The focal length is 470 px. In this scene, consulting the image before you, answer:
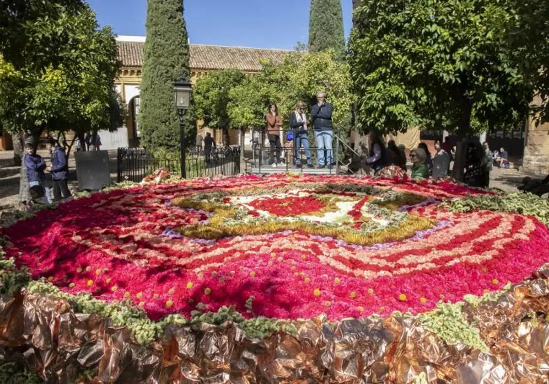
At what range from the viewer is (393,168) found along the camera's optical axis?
30.9 ft

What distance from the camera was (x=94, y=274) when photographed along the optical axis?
410 cm

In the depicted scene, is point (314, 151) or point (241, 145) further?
point (241, 145)

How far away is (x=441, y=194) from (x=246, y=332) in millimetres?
5062

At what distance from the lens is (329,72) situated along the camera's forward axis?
16.2 metres

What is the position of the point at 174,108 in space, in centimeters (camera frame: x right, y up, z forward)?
(-408, 339, 1927)

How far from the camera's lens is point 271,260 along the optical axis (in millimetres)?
4133

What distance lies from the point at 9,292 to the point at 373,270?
289cm

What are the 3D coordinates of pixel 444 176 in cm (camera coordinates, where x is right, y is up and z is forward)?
(339, 31, 945)

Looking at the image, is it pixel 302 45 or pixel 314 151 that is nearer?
pixel 314 151

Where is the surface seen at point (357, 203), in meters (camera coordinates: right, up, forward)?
(1.20, -0.17, 6.83)

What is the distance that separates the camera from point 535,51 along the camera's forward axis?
297 inches

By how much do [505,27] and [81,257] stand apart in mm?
7284

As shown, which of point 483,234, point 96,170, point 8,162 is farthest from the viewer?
point 8,162

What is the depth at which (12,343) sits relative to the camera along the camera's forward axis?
3270 millimetres

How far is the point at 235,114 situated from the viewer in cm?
2433

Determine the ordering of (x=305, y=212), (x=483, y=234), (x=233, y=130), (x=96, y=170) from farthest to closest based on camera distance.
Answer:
(x=233, y=130), (x=96, y=170), (x=305, y=212), (x=483, y=234)

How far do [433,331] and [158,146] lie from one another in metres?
17.4

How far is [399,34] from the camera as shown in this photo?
9.48 metres

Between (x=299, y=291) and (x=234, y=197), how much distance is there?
4.13m

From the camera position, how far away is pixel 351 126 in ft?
61.2

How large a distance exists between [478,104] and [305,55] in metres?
8.68

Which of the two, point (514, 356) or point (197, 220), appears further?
point (197, 220)
